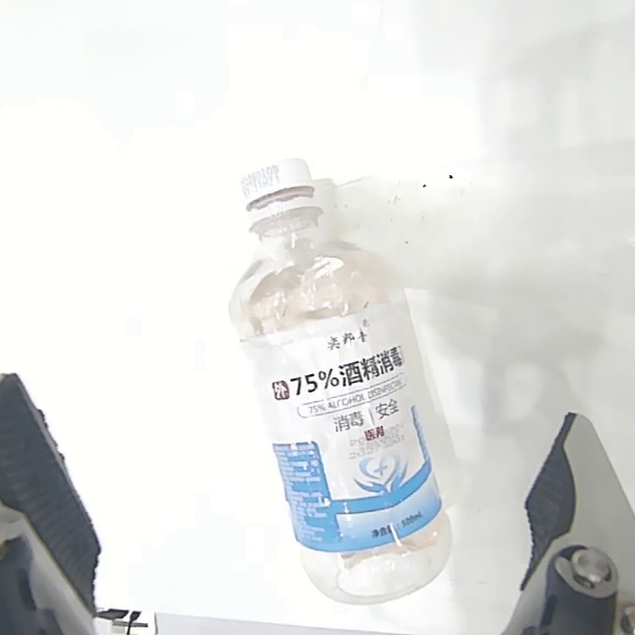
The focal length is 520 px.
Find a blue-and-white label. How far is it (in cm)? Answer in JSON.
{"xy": [343, 394], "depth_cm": 18.9}
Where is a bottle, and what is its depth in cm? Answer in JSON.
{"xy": [323, 322], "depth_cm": 18.4}
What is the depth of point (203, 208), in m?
0.25
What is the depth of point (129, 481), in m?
0.29
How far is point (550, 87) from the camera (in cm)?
21.0
